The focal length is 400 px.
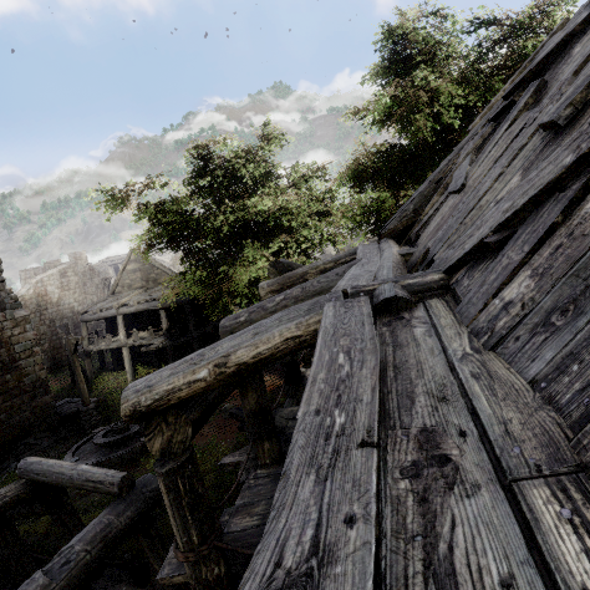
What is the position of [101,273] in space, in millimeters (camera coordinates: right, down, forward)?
(-21261, -2680, 46327)

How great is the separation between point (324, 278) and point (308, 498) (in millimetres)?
4698

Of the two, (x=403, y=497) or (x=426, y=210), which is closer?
(x=403, y=497)

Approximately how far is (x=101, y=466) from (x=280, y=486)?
55.4 ft

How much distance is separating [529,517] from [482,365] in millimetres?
942

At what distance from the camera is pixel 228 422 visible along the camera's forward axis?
1668cm

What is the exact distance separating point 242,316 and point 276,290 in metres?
2.14

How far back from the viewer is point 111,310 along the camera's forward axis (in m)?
29.1

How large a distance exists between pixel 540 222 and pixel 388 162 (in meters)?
12.1

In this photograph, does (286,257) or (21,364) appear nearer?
(286,257)

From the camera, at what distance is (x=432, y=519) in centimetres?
120

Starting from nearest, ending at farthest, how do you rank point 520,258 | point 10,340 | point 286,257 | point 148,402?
point 520,258, point 148,402, point 286,257, point 10,340

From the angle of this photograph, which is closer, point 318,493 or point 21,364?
point 318,493

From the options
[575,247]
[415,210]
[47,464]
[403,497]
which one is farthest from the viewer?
[47,464]

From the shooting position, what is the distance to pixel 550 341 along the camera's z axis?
1686 millimetres

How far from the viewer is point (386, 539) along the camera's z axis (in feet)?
3.86

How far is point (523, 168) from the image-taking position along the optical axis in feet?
11.1

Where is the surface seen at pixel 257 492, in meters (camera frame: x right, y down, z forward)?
(-0.54, 2.98, 6.51)

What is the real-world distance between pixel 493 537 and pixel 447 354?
1.19 m

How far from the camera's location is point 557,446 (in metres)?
1.30

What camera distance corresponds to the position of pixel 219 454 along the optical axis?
13754 mm

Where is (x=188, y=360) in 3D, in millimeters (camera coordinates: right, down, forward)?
(-1036, 626, 4153)

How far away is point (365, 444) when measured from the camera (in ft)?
4.95
